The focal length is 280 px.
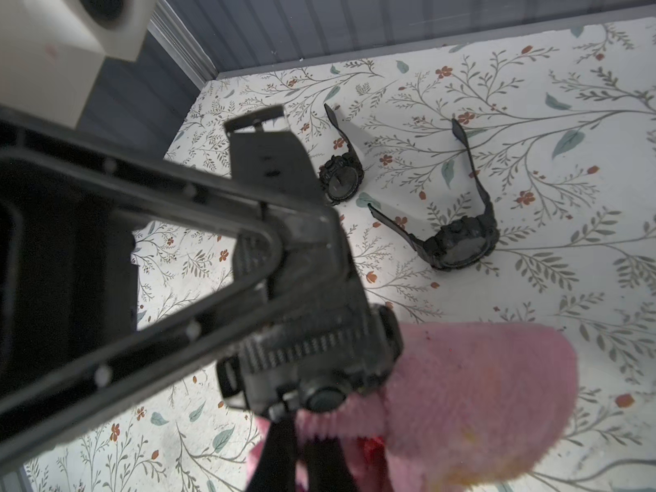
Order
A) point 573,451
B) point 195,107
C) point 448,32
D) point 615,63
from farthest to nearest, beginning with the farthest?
point 195,107
point 448,32
point 615,63
point 573,451

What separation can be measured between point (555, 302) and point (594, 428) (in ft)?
0.251

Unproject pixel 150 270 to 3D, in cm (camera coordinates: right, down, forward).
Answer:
(-29.0, 3.8, 42.5)

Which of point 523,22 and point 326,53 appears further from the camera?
point 326,53

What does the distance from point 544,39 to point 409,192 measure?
21.2cm

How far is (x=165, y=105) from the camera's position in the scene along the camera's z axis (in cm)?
57.7

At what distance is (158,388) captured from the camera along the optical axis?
5.2 cm

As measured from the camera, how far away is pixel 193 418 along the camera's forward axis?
0.300 metres

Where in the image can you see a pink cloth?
(477, 383)

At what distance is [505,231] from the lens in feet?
0.851

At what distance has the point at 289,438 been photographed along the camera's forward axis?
2.74 inches

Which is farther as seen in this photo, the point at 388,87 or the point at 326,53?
the point at 326,53

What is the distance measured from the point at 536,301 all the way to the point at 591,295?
0.033 meters

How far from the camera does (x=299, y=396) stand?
62 millimetres

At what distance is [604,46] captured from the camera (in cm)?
28.9

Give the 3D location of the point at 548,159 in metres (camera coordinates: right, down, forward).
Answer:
(0.200, -0.074, 0.269)

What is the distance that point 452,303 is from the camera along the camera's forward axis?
0.253 m

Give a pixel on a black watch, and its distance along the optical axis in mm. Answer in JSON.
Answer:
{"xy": [462, 244], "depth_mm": 228}
